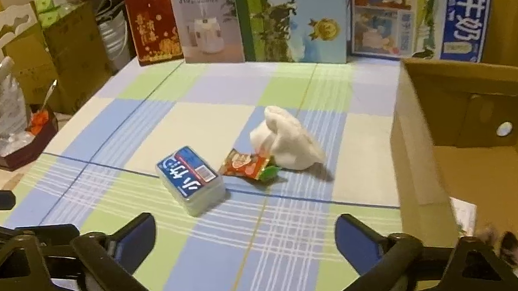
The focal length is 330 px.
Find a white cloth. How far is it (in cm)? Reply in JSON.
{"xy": [280, 136], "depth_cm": 37.3}
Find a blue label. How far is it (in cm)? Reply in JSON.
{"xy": [186, 172], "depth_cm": 37.4}
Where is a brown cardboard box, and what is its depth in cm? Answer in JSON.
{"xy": [68, 52], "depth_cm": 109.2}
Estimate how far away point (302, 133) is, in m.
0.359
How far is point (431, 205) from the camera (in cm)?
19.9
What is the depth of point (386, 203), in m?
0.324
